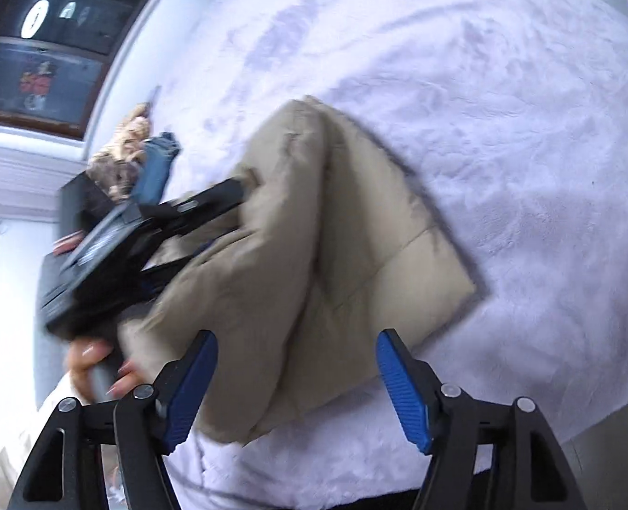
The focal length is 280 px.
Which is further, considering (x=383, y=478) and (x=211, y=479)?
(x=211, y=479)

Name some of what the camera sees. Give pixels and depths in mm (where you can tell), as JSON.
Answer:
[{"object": "tan padded coat", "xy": [326, 243]}, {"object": "bed", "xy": [509, 109], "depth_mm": 159}]

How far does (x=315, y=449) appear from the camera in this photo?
23.6cm

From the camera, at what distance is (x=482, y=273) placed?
17.7 centimetres

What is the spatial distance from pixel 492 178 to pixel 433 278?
0.095m

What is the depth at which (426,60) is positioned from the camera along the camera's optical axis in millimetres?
214

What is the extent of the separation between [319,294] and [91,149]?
2.307m

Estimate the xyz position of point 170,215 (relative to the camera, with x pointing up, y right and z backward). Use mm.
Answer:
(16, -56, -100)

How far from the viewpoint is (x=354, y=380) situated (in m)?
0.188

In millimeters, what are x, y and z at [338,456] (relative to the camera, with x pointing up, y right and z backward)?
(-189, 27, -216)

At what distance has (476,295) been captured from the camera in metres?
0.174

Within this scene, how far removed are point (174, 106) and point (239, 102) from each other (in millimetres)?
565

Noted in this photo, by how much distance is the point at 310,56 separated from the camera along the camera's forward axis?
1.149ft

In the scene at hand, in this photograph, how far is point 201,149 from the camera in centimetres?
53.9

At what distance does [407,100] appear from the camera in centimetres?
23.1

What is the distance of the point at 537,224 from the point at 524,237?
0.014 meters

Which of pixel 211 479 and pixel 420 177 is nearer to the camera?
pixel 420 177

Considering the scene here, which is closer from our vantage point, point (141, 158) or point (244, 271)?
point (244, 271)
